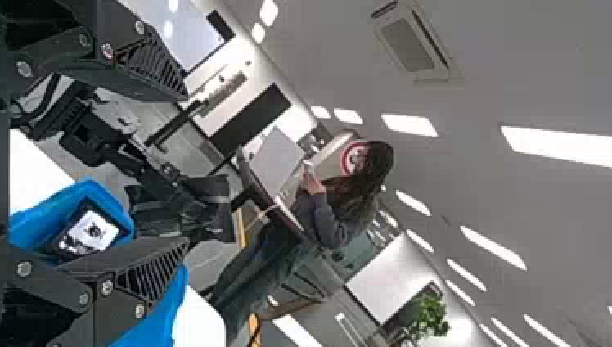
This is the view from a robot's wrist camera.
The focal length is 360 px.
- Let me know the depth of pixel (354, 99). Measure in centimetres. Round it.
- It's 552 centimetres away.
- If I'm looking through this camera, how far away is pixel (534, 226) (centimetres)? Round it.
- The camera is 378 centimetres from pixel (534, 226).
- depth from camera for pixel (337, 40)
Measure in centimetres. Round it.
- About 453 centimetres.
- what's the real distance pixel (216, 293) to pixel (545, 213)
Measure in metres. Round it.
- Looks like 3.29 metres.
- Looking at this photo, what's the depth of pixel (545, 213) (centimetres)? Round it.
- The depth is 346 centimetres.
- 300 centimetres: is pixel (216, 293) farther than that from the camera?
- Nope.
